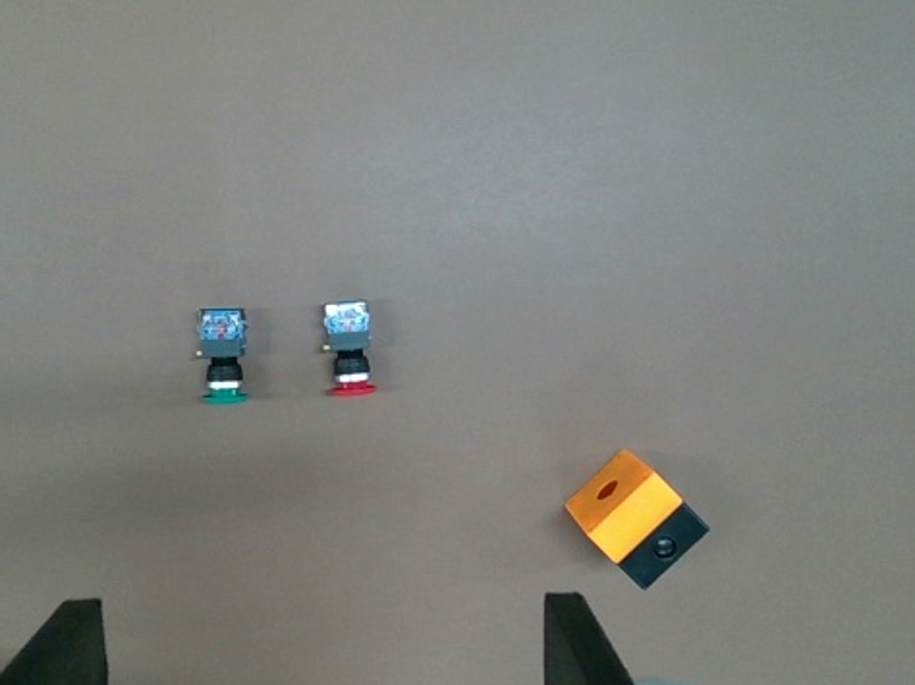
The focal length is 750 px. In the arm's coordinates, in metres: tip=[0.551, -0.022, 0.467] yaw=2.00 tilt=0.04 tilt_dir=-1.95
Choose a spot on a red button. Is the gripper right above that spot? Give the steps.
Red button: at (348, 346)
Where the gripper would land: (372, 358)
Gap right in the image ≈ -0.018 m
Gap up in the image ≈ 0.013 m
Image right, in the arm's axes = (cos(yaw), sin(yaw)) = (cos(2.00), sin(2.00)) = (-0.416, 0.909)
Image up, in the arm's axes = (-sin(yaw), cos(yaw)) = (-0.909, -0.416)
Move = gap right × image right + gap up × image up = -0.018 × (-0.416, 0.909) + 0.013 × (-0.909, -0.416) = (-0.004, -0.022) m
Goal = tip + move = (0.551, -0.022) + (-0.004, -0.022) = (0.547, -0.044) m
Distance to move = √((-0.004)² + (-0.022)²) = 0.022 m
Lined up (within 0.02 m)? 0.022 ≥ 0.02, so no
